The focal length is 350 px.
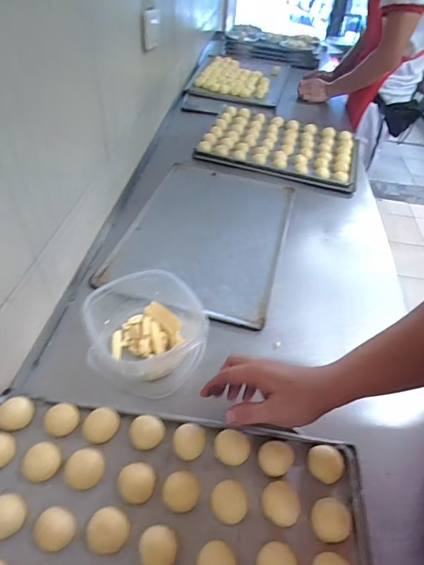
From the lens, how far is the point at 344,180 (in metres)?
0.95

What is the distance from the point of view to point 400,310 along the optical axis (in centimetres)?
66.3

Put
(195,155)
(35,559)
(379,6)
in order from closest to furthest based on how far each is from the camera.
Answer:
(35,559), (195,155), (379,6)

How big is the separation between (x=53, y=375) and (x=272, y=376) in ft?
1.10

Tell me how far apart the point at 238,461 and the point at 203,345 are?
0.15m

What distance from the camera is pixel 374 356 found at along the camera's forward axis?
14.36 inches

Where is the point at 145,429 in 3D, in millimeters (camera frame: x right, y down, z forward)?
(-80, 178, 424)

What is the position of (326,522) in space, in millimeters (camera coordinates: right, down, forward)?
(123, 257, 375)

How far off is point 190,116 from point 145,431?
1.10 m

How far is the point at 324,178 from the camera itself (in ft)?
3.16

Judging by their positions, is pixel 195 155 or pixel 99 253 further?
pixel 195 155

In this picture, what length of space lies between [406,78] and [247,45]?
95.5 centimetres

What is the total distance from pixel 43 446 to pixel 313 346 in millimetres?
415

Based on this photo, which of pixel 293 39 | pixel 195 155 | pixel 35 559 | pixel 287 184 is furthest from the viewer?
pixel 293 39

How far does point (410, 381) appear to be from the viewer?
0.38 m

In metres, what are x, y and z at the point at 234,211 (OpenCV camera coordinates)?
(0.053, -0.167, 0.822)

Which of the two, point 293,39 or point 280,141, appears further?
point 293,39

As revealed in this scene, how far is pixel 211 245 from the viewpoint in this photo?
0.75 meters

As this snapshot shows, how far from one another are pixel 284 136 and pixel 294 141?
0.136ft

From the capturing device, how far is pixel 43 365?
0.53m

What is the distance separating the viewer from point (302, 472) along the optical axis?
0.41 metres

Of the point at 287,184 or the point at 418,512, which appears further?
the point at 287,184

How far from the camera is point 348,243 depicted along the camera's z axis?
782 mm
